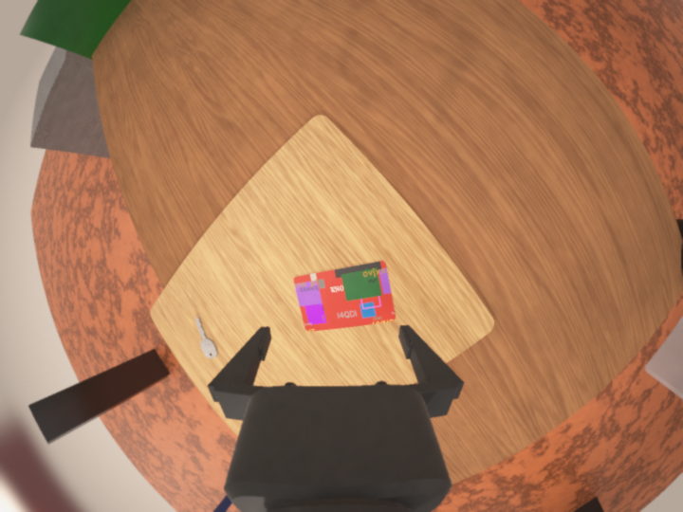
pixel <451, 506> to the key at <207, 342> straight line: 186.4 centimeters
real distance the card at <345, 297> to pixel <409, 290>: 5.6 centimeters
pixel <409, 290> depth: 21.9 centimeters
